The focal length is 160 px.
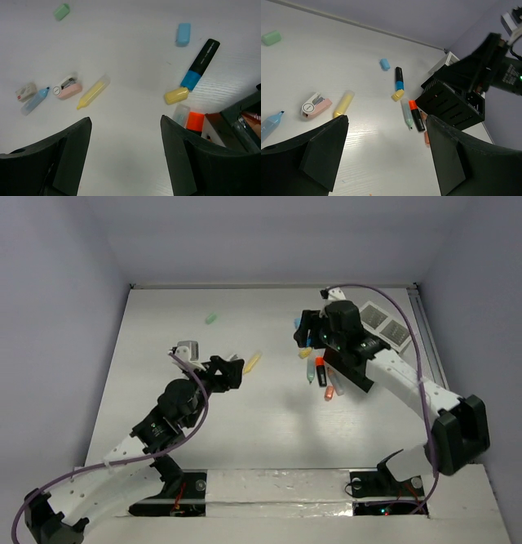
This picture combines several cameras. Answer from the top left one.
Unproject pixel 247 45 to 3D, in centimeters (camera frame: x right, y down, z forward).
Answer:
(21.4, -10.0, 29.4)

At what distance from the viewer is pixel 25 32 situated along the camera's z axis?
0.467 metres

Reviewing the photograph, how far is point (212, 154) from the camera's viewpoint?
0.062 meters

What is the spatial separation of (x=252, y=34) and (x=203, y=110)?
16.7 centimetres

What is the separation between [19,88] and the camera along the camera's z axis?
44.7 centimetres

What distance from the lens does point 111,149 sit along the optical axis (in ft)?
1.137

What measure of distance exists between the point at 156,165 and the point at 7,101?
1.454 feet

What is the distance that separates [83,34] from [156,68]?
210 mm

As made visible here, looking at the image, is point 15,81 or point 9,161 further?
point 15,81

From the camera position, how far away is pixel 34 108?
0.422 m

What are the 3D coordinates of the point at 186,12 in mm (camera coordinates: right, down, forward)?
(116, -181, 335)

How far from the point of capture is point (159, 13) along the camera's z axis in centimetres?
35.3

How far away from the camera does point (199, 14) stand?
0.327 meters

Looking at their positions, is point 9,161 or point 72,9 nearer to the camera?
point 9,161

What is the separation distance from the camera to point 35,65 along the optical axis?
43.9cm

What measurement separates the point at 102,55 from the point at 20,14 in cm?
32.4

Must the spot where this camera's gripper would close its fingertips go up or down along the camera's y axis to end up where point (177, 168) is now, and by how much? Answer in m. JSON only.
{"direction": "down", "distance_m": 0.023}

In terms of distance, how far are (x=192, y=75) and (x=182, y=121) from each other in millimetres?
88

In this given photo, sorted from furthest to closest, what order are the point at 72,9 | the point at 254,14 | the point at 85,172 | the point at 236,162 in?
the point at 72,9
the point at 85,172
the point at 254,14
the point at 236,162

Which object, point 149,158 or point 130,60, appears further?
point 130,60

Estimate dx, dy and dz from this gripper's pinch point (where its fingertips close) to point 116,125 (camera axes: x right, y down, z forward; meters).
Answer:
(-0.026, 0.038, 0.200)

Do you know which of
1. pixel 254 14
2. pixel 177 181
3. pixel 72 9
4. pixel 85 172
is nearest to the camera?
pixel 177 181

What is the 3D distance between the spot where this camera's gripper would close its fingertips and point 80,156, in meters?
0.050

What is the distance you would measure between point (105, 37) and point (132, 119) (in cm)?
20.6

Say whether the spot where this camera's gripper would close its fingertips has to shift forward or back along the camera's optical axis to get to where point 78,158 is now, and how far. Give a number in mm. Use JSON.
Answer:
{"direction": "back", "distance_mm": 36}

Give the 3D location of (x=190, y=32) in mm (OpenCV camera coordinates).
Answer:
(120, -137, 327)

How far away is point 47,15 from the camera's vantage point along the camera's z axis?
17.76 inches
